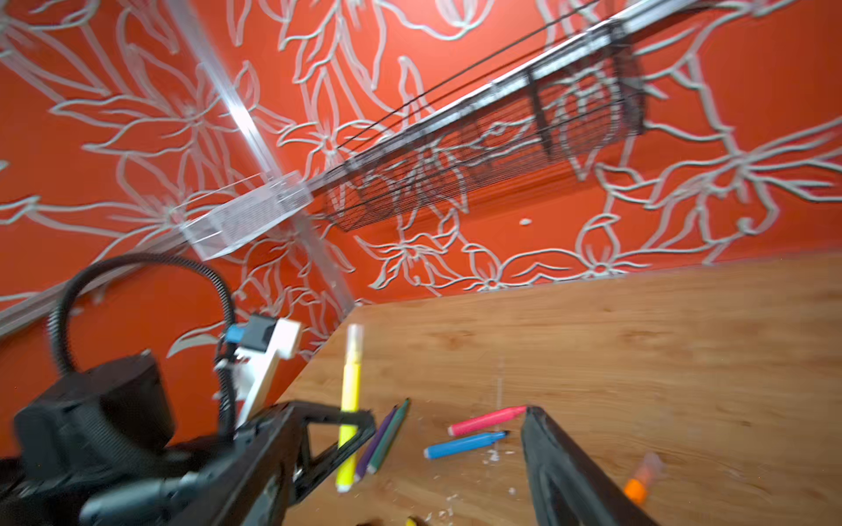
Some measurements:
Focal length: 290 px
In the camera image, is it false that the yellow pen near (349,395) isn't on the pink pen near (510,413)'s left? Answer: yes
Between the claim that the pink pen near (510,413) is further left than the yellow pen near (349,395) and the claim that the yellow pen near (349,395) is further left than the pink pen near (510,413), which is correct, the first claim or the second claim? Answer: the second claim
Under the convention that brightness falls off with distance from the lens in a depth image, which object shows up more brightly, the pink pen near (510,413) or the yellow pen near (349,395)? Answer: the yellow pen
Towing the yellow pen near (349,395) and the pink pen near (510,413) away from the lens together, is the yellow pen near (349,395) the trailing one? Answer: yes
